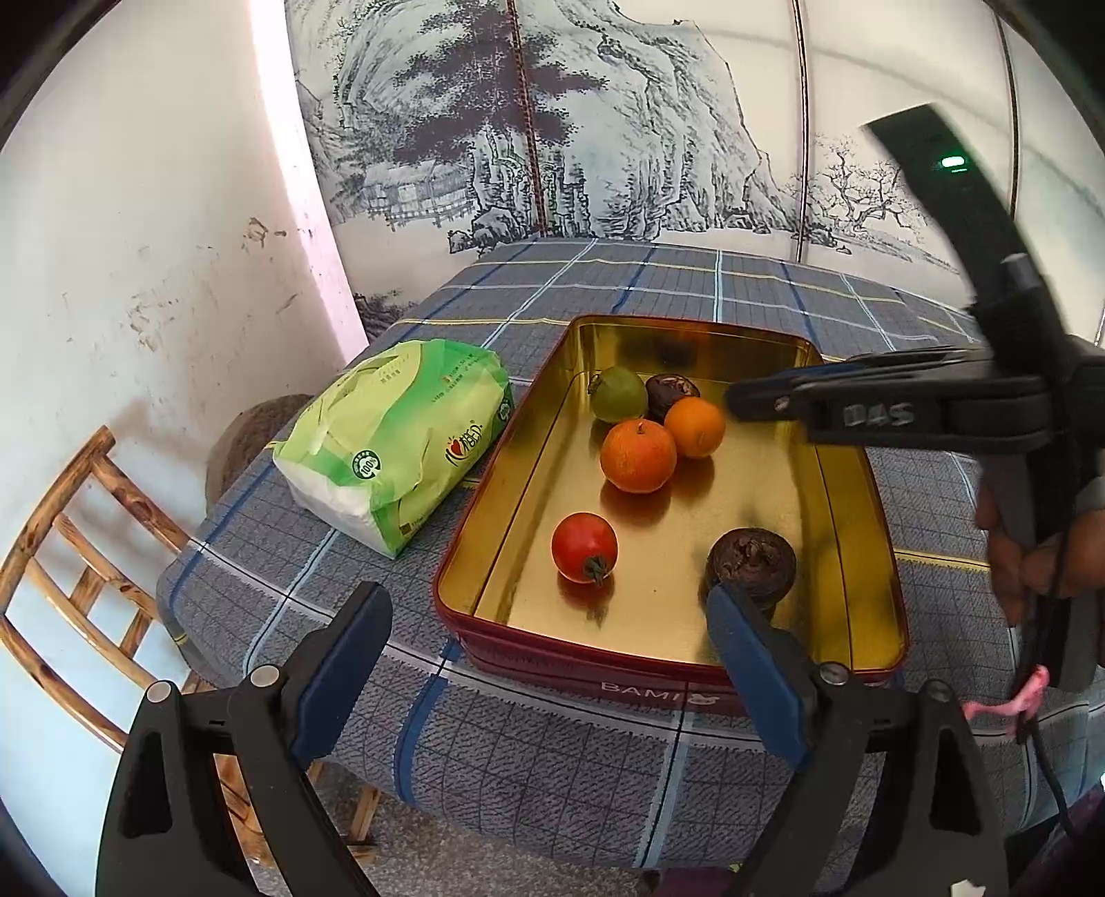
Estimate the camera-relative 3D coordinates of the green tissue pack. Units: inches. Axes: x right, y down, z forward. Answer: (-3.2, -0.4, 8.3)
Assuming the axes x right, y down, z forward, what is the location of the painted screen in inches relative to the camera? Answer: (4.9, -23.7, 21.2)
